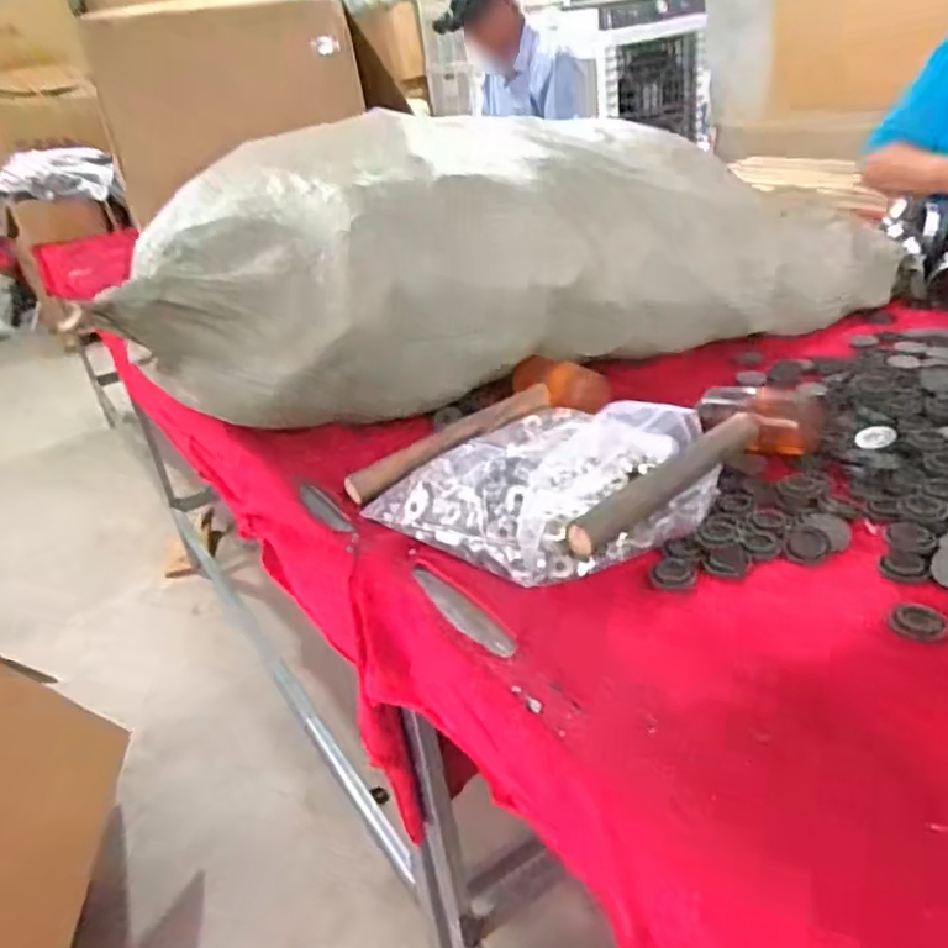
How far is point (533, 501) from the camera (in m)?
0.594
